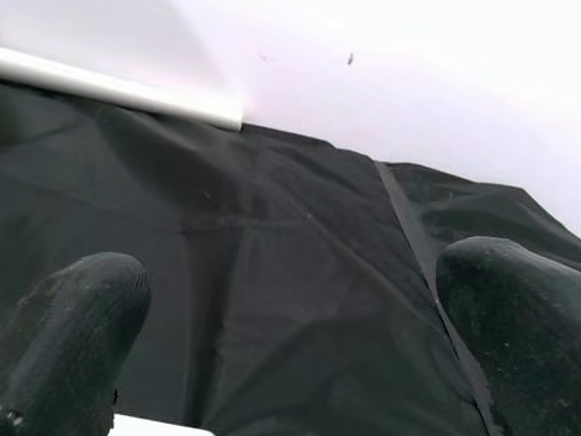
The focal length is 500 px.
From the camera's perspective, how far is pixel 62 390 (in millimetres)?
61

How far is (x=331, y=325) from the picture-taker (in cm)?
28.6

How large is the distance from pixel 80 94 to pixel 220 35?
0.566ft

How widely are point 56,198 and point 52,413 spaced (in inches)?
11.49

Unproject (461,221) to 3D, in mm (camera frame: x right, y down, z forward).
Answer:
(155, 3, 471)

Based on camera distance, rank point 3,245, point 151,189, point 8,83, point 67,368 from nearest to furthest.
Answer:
point 67,368 → point 3,245 → point 151,189 → point 8,83

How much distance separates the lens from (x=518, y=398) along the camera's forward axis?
81 mm

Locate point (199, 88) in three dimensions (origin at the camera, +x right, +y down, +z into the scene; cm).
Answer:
(-11.0, -15.5, 58.7)

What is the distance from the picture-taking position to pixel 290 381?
0.241 m

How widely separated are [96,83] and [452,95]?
1.325 feet

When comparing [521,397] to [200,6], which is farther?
[200,6]

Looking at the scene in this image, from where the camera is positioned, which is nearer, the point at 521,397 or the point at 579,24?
the point at 521,397

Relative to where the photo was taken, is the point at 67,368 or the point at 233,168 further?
the point at 233,168

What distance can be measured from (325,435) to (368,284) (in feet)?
0.437

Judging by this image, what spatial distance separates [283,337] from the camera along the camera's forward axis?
26.7 cm

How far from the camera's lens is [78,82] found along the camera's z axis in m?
0.542

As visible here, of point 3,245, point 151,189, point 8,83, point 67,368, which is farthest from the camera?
point 8,83

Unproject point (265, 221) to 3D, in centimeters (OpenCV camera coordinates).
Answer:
(-1.9, 0.2, 36.9)

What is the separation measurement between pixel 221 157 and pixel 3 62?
0.293 metres

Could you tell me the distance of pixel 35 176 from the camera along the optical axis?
339mm

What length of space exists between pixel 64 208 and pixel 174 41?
324 millimetres

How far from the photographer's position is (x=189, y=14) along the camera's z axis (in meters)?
0.558

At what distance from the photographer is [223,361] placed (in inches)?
9.51
